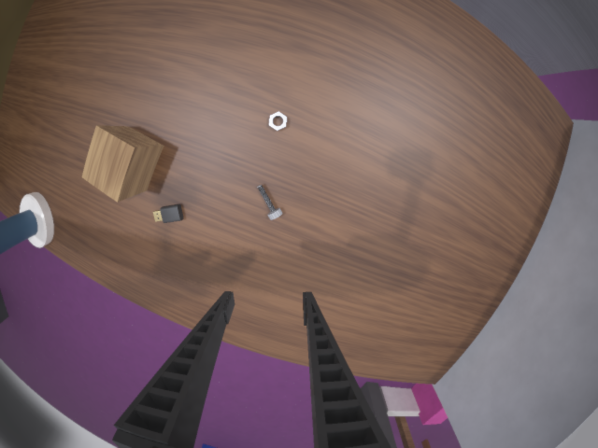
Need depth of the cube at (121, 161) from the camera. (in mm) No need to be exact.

The cube at (121, 161) sits about 191 mm away.

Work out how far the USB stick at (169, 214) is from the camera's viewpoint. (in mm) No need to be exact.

That's 256 mm.

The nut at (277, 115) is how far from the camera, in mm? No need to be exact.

It's 228 mm away.

